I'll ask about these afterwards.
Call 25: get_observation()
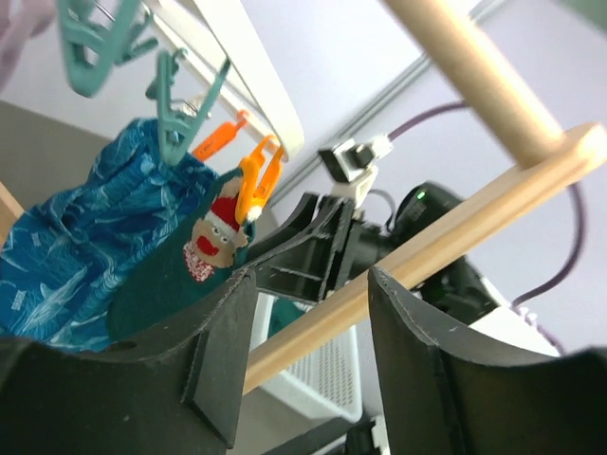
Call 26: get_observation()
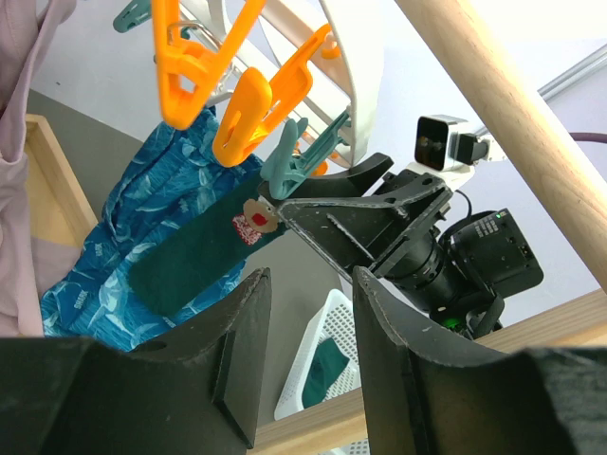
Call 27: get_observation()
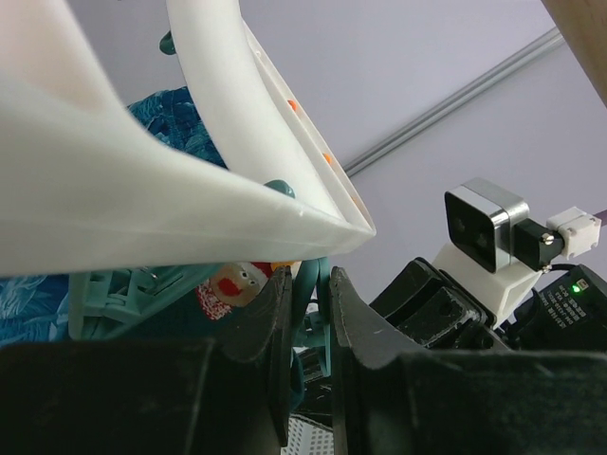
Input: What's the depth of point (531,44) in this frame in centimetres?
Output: 84.4 centimetres.
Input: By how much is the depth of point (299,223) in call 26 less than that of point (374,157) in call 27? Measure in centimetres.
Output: 76.4 centimetres.
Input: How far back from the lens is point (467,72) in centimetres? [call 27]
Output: 87.4 centimetres.
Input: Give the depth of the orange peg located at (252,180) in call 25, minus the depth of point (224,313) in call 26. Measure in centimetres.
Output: 17.3 centimetres.
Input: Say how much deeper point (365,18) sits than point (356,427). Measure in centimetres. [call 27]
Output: 61.9 centimetres.
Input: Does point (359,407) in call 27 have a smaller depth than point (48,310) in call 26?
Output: Yes.
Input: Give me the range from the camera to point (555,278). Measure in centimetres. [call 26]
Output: 83.9 centimetres.
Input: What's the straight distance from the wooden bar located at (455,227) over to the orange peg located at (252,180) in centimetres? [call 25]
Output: 14.2 centimetres.
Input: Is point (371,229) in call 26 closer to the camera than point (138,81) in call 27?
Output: Yes.
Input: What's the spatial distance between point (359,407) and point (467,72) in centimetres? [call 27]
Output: 98.3 centimetres.
